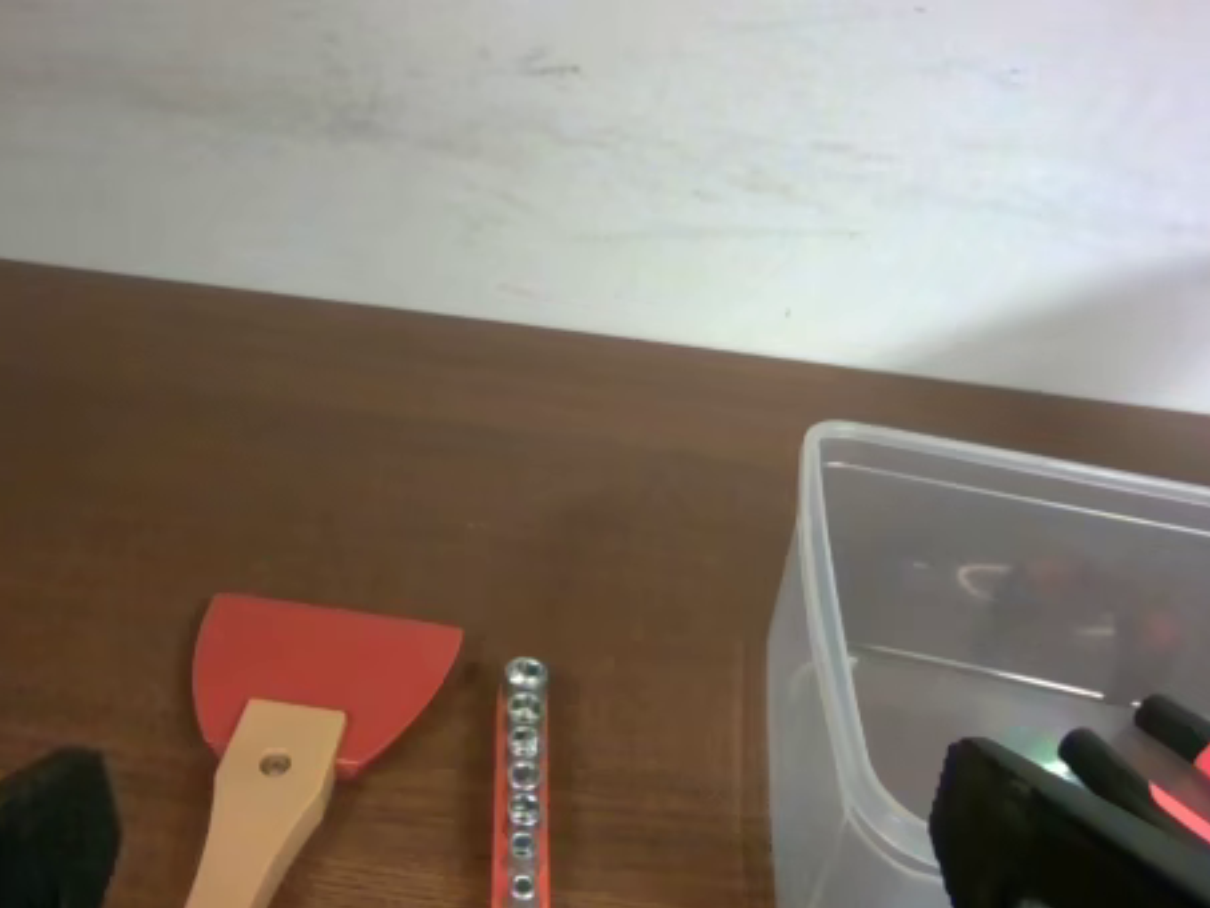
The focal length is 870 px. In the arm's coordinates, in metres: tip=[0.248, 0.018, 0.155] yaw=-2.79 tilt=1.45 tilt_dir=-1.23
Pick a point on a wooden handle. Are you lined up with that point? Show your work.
Wooden handle: at (281, 749)
Spot straight below the gripper: below the picture
Gap right in the picture ≈ -0.062 m
Gap up in the picture ≈ 0.124 m
Picture right, in the arm's axes = (cos(yaw), sin(yaw)) = (cos(-2.79), sin(-2.79)) = (-0.939, -0.344)
Picture up, in the arm's axes = (-sin(yaw), cos(yaw)) = (0.344, -0.939)
Move = gap right × picture right + gap up × picture up = -0.062 × (-0.939, -0.344) + 0.124 × (0.344, -0.939) = (0.101, -0.095) m
New position = tip + move = (0.248, 0.018) + (0.101, -0.095) = (0.349, -0.077) m
Length of the move = √(0.101² + (-0.095)²) = 0.139 m
Lined up (within 0.02 m)? 0.139 ≥ 0.02, so no
